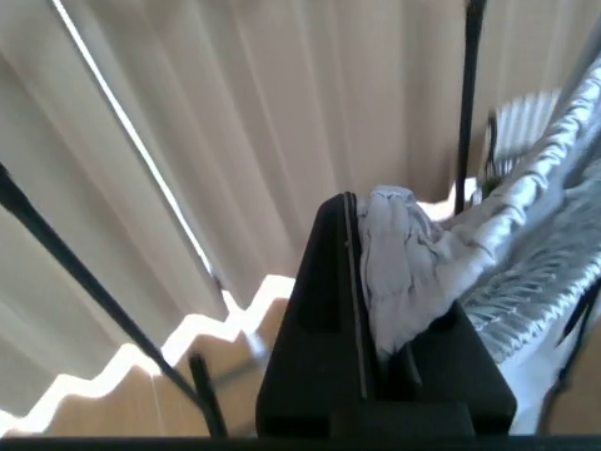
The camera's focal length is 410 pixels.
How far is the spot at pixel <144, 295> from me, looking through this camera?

around 1.074 m

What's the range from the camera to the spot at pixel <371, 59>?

around 0.900 m

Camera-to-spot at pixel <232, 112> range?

around 0.838 m

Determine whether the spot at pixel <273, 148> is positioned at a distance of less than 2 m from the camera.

yes

